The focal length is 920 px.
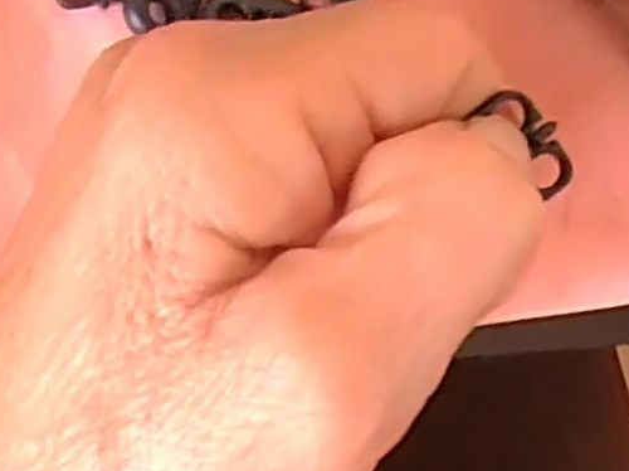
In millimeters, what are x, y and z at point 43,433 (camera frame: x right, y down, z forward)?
(-32, 24, 109)

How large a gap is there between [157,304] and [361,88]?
0.038 m

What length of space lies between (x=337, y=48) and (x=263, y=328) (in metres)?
0.037

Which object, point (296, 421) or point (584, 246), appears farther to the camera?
point (584, 246)

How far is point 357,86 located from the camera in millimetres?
118

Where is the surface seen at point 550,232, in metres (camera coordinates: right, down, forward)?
(0.047, -0.001, 0.187)

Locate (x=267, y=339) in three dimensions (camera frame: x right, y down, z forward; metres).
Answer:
(-0.005, 0.011, 0.102)

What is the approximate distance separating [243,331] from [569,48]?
12.1 centimetres

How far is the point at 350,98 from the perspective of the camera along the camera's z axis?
0.117 meters

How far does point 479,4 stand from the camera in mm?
192

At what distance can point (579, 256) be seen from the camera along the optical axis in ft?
0.617

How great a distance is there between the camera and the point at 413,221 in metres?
0.107

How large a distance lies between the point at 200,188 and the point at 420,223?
0.026 metres

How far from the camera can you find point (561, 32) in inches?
7.62

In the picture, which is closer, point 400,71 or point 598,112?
point 400,71

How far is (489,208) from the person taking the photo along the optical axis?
10.9 cm

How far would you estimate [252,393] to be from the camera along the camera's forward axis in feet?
0.333

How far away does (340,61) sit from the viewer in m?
0.115

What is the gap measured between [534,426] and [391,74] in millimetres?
292

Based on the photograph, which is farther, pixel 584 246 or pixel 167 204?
pixel 584 246

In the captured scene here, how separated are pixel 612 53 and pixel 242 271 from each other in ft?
0.398
